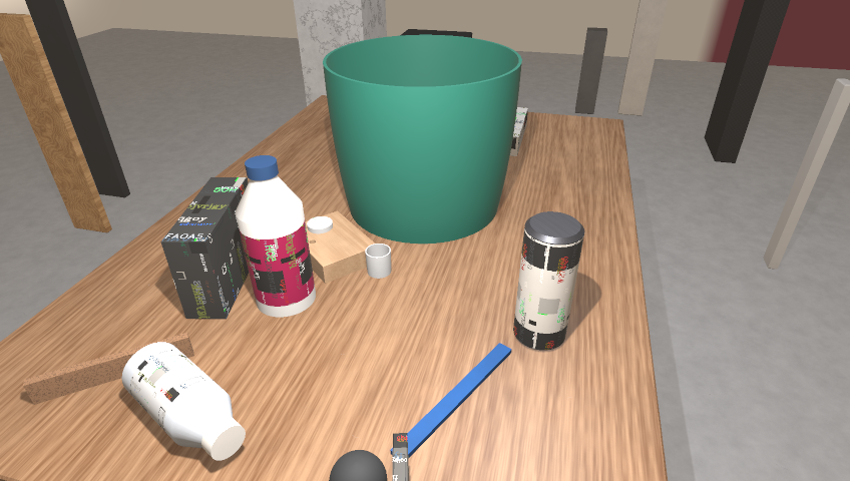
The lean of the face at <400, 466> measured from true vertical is 90 degrees.
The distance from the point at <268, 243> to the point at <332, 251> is 5 inches.
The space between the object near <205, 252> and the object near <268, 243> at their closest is 1 inch.
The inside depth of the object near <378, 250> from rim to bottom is 1 inch.
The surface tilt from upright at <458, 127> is 1 degree.
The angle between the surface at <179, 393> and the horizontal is 13 degrees.
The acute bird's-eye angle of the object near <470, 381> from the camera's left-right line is 50 degrees.
